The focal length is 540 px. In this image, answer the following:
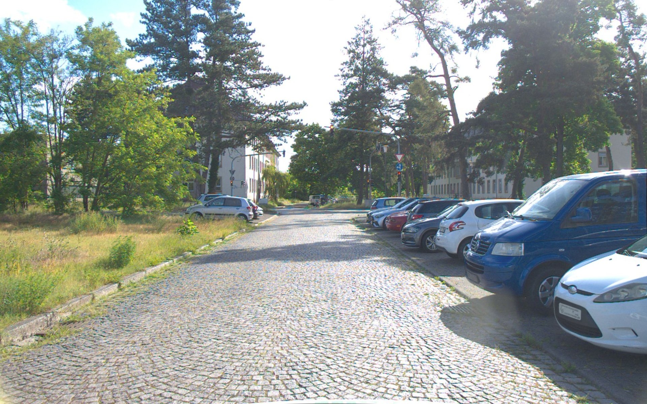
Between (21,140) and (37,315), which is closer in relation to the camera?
(37,315)

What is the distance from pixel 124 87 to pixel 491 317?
81.6 ft

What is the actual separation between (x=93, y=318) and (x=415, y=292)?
499cm

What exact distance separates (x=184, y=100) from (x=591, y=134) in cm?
3280

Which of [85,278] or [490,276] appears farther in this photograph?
[85,278]

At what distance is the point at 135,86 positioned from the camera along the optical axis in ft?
92.5

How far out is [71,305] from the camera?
752 centimetres

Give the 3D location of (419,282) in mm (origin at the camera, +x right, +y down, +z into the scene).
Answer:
(1706, 1512, 10276)

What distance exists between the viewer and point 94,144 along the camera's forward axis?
26360 mm

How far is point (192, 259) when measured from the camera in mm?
14104

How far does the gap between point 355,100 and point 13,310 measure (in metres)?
71.1

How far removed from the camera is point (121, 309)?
7.99m

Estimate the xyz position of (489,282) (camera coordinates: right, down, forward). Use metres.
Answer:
(2.32, 1.15, 7.84)

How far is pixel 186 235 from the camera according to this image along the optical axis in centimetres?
1721

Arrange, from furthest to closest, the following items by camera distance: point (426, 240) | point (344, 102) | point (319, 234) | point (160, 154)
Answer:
1. point (344, 102)
2. point (160, 154)
3. point (319, 234)
4. point (426, 240)

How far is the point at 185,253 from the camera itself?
1490 cm

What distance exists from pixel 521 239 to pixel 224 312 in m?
4.18

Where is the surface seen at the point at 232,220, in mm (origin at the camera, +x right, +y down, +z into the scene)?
(-4927, 1052, 27858)

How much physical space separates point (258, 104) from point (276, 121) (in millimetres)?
2341

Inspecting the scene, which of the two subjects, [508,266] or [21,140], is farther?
[21,140]

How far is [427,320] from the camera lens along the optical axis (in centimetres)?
721

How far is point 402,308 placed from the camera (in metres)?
7.73

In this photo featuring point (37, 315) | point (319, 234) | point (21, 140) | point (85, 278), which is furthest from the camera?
point (21, 140)
